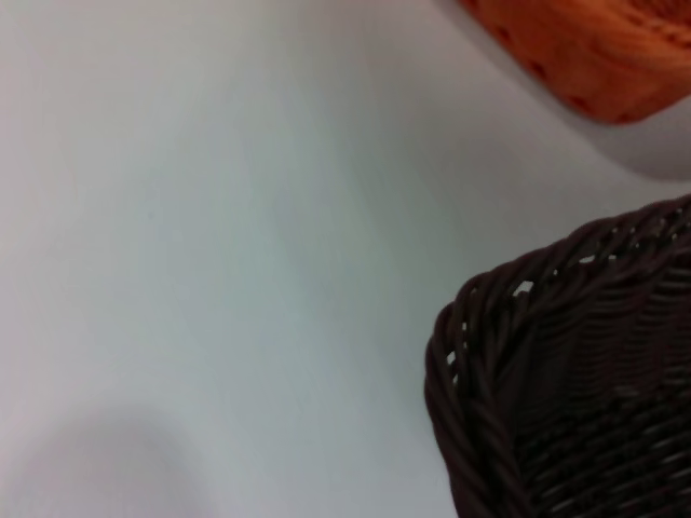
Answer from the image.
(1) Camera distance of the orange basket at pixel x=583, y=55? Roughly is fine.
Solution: 24 cm
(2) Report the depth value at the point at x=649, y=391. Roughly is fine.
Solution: 25 cm
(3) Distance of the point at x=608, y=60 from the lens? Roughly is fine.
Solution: 23 cm
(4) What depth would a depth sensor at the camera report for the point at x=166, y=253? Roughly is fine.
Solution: 27 cm
